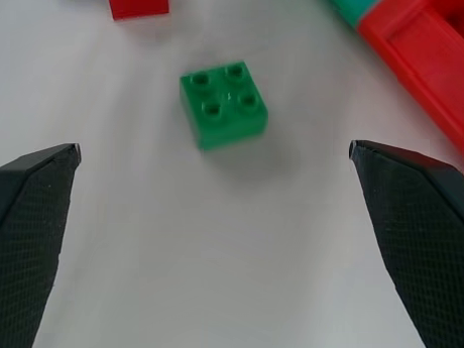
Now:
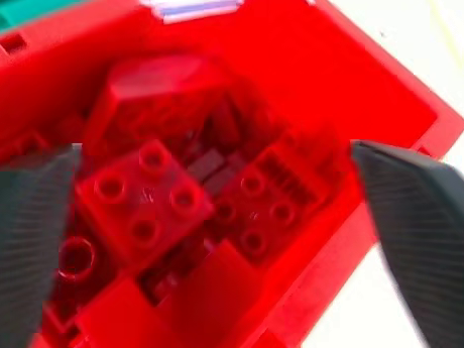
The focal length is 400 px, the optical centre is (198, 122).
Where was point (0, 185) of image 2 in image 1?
on the gripper
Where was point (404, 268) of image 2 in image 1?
on the gripper
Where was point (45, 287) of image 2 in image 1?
on the gripper
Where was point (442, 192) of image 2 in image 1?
on the gripper
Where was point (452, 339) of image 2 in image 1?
on the gripper
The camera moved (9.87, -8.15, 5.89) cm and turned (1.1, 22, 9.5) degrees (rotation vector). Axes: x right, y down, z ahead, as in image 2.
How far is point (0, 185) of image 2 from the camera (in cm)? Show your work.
In image 1: it moves with the camera, so can't triangulate
Depth by eye ≈ 7.1 cm
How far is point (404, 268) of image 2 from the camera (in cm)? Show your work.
In image 1: it moves with the camera, so can't triangulate
Depth by eye ≈ 7.9 cm
